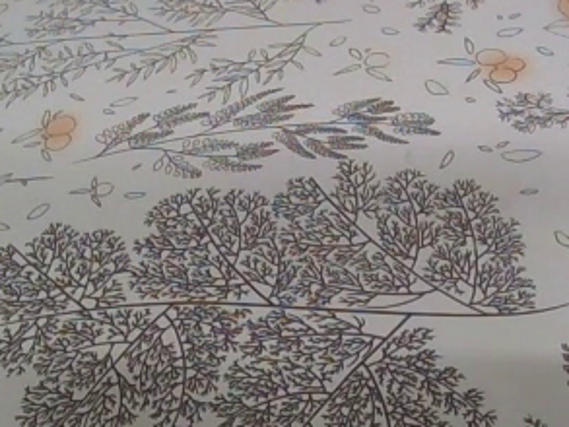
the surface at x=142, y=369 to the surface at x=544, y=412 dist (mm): 96
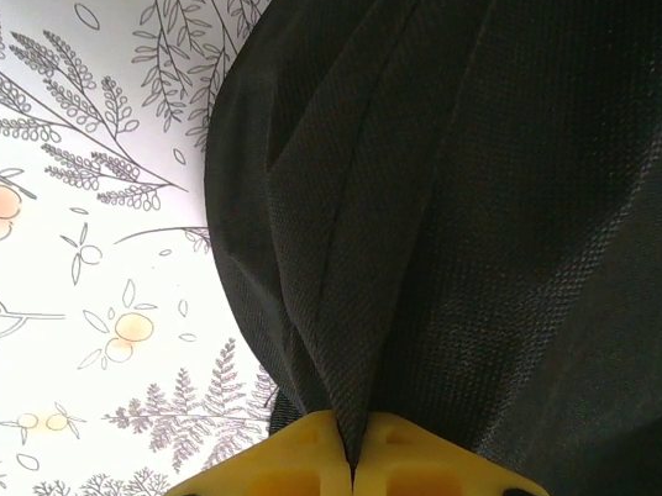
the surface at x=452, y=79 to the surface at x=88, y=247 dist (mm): 133
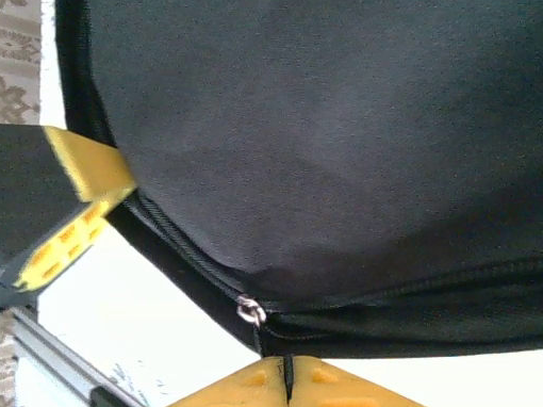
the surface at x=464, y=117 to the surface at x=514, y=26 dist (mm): 26
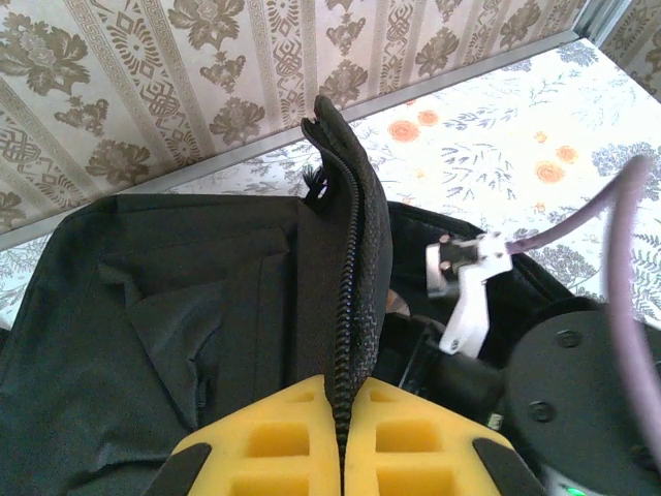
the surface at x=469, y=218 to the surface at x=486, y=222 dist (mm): 20
